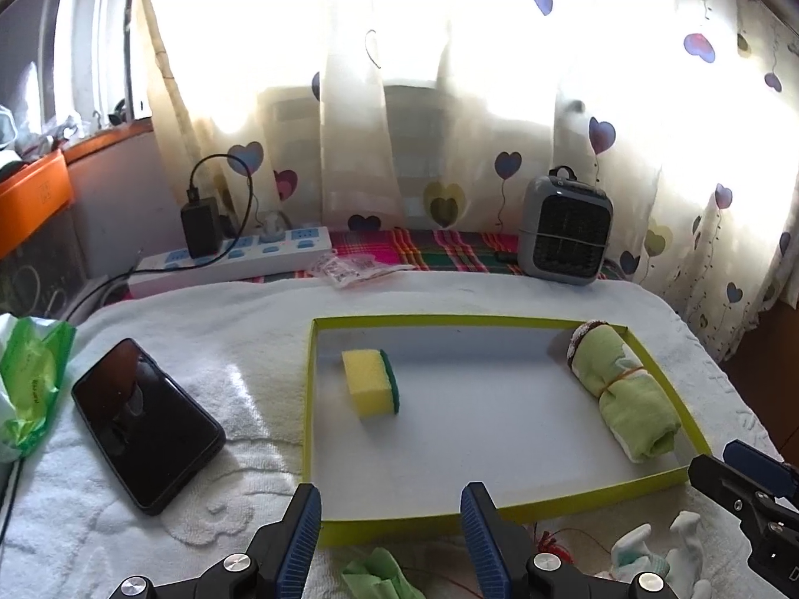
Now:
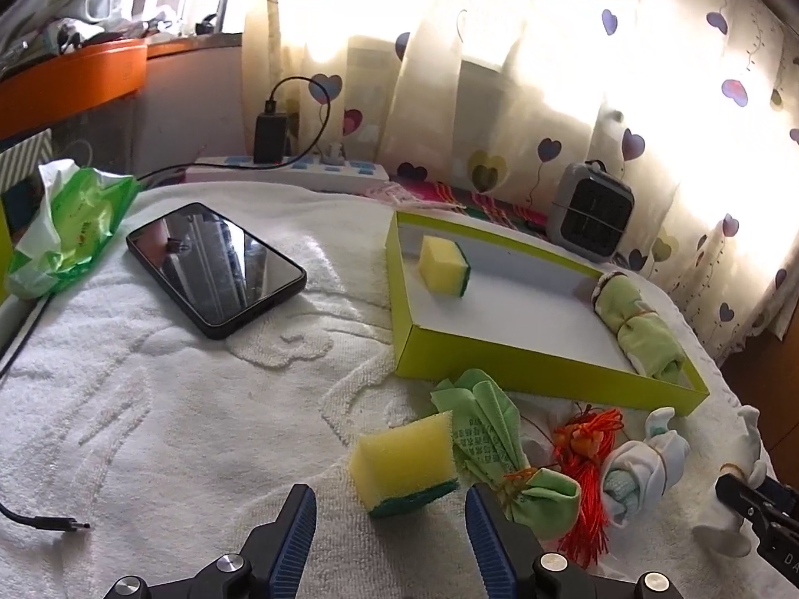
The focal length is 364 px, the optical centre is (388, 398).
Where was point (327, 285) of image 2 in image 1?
[250, 430]
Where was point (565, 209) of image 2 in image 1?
[533, 235]
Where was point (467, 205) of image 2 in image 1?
[428, 251]
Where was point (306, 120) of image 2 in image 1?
[237, 195]
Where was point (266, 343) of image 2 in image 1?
[193, 519]
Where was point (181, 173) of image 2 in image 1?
[125, 283]
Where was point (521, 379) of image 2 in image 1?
[454, 528]
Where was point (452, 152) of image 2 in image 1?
[401, 193]
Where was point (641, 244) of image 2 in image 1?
[630, 245]
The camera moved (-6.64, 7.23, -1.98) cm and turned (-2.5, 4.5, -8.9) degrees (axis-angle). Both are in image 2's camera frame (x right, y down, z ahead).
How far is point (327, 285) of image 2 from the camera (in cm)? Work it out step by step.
In image 1: (250, 430)
Lens distortion: small
With the camera's turn undone = (250, 430) rotated by (2.5, -4.5, 8.9) degrees = (214, 390)
Parallax in x = 214 - 327 = -113 px
Pixels from centre = 214 - 388 = -174 px
Depth = (focal length × move right - pixels from centre × move ahead) / parallax = (364 × (-6.64) - (-174) × (-1.98)) / (-113) = (-2416.96 - 344.52) / (-113) = -2761.48 / (-113) = 24.4 cm
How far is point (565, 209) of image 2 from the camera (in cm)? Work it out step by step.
In image 1: (533, 235)
Lens distortion: too large to triangulate
Estimated depth ≈ 39.6 cm
